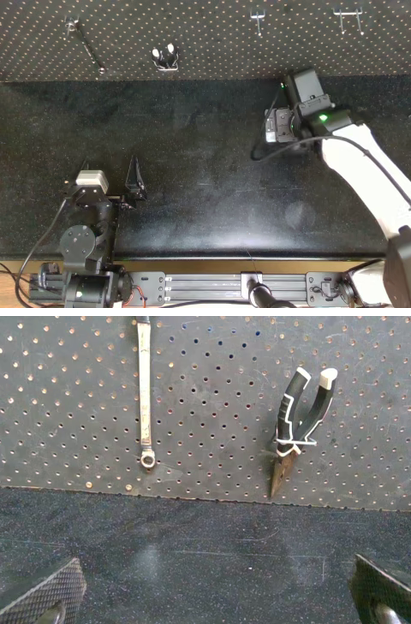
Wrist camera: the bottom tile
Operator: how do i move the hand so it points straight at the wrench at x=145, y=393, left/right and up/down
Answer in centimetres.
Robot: 9.0 centimetres left and 1.2 centimetres up in the gripper's own frame.
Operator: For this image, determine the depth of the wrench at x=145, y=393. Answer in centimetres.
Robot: Somewhere near 31.4 centimetres.
